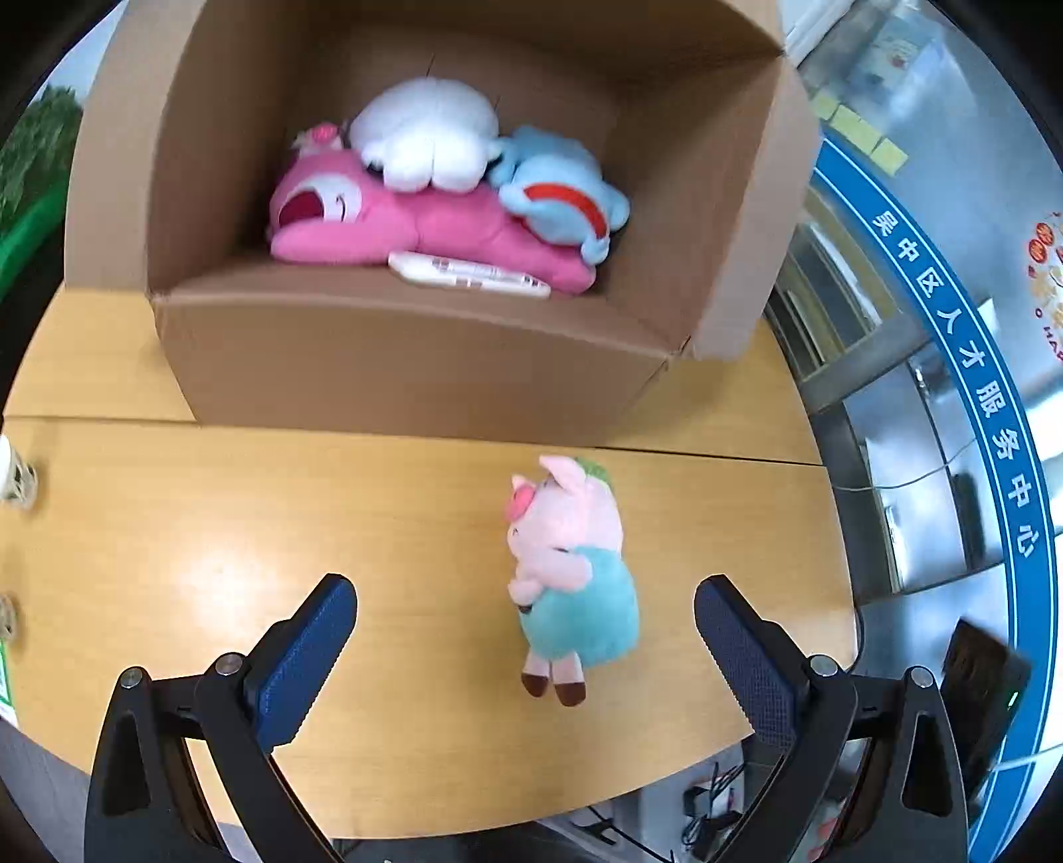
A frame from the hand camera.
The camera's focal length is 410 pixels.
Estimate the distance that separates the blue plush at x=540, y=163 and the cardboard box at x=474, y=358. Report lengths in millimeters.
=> 230 mm
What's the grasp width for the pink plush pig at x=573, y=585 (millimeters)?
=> 99 mm
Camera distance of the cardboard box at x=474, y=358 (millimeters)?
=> 299 mm
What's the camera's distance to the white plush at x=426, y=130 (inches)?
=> 11.0 in
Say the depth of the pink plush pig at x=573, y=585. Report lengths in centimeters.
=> 29.5 cm
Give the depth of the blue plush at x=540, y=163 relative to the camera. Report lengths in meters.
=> 0.335 m
